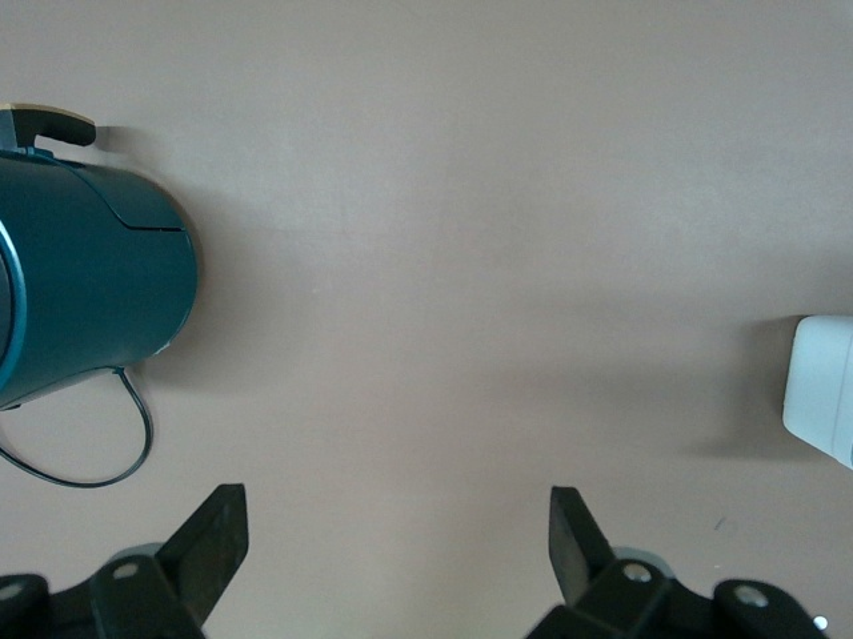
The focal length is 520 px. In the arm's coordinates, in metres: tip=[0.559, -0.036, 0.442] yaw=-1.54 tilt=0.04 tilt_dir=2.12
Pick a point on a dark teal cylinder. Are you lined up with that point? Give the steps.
Dark teal cylinder: at (99, 276)
Going straight down, the gripper lands at: (435, 336)
Gap right in the image ≈ -0.281 m
Gap up in the image ≈ 0.079 m
Image right, in the arm's axes = (cos(yaw), sin(yaw)) = (cos(-1.54), sin(-1.54)) = (0.031, -1.000)
Image up, in the arm's axes = (-sin(yaw), cos(yaw)) = (1.000, 0.031)
Move = gap right × image right + gap up × image up = -0.281 × (0.031, -1.000) + 0.079 × (1.000, 0.031) = (0.070, 0.283) m
Target = tip + move = (0.559, -0.036) + (0.070, 0.283) = (0.629, 0.247) m
Length of the move = √(0.070² + 0.283²) = 0.292 m
Lined up (within 0.02 m)? 0.292 ≥ 0.02, so no
